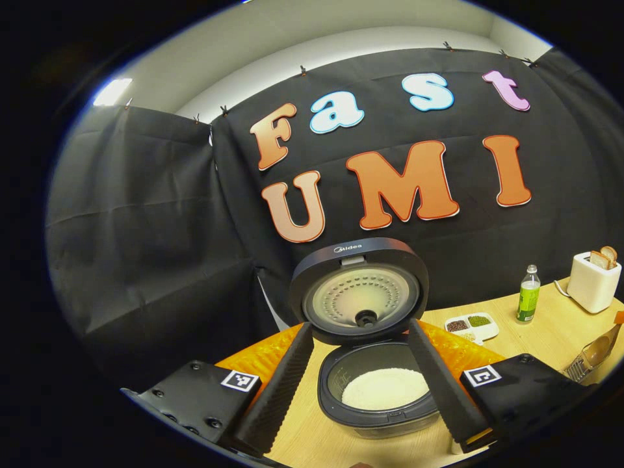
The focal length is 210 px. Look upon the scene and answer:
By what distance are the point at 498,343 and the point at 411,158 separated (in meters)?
0.736

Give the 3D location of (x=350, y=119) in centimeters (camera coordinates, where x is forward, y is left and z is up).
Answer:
(70.6, -13.1, 52.0)

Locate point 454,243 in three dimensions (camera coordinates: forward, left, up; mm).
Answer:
(601, -494, -37)

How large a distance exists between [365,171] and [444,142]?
0.318 m

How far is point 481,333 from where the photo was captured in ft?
1.252

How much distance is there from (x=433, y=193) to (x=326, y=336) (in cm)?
59.9

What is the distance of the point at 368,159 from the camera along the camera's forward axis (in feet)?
2.261

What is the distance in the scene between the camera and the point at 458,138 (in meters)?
0.518

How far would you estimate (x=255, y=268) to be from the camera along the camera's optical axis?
43.55 inches

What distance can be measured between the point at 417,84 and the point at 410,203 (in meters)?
0.574

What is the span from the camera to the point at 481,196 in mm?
522

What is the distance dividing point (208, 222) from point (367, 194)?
74.3 centimetres

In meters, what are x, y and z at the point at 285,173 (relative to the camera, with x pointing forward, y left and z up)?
(0.887, 0.125, 0.300)

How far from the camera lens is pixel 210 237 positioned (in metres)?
0.911

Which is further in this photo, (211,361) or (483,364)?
(211,361)

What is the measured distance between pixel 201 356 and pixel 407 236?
99.8 centimetres

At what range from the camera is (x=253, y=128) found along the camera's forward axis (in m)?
0.937

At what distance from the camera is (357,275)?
0.986 ft

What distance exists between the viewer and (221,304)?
0.831 m

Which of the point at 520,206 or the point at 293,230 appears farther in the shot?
the point at 293,230

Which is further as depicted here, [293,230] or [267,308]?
[267,308]

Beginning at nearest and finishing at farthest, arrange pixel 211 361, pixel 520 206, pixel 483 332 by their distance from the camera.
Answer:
1. pixel 483 332
2. pixel 520 206
3. pixel 211 361

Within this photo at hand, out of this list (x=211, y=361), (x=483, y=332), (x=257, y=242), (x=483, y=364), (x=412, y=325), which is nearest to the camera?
(x=483, y=364)
